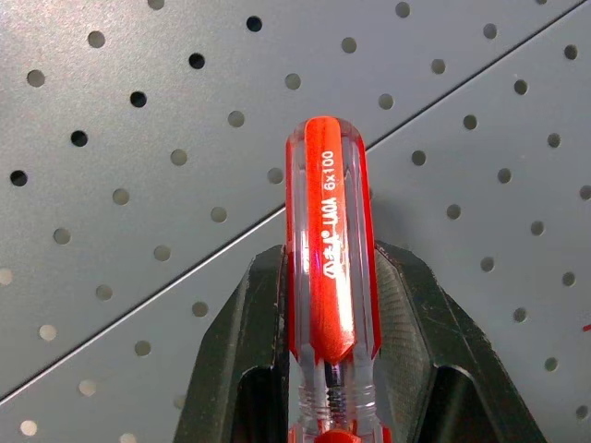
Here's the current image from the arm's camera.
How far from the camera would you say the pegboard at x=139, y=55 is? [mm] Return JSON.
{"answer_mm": 131}

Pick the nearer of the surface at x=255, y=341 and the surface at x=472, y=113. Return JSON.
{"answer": "surface at x=255, y=341"}

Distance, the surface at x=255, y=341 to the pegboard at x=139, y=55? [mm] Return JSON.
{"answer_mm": 116}

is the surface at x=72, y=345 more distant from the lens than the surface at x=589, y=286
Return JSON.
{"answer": false}

